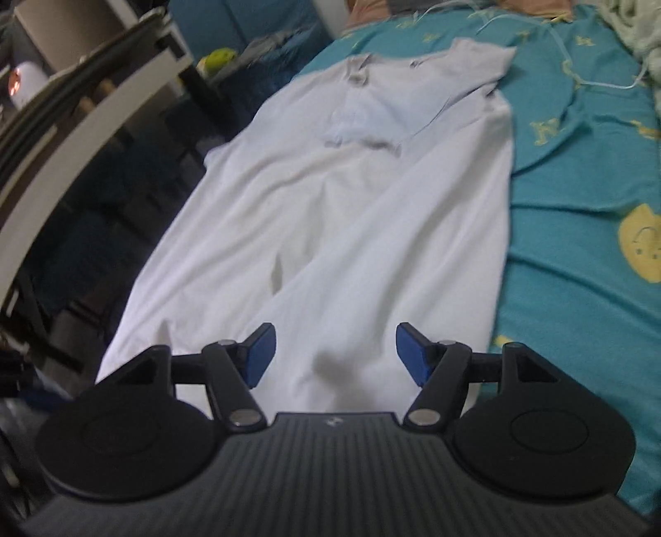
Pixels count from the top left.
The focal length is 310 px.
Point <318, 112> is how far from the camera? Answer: 43.8 cm.
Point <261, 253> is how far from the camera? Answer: 29.0 cm.
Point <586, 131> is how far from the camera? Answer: 25.3 cm.
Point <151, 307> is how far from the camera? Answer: 31.0 cm.
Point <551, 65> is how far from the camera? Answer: 33.5 cm.
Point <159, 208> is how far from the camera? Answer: 146.0 cm.
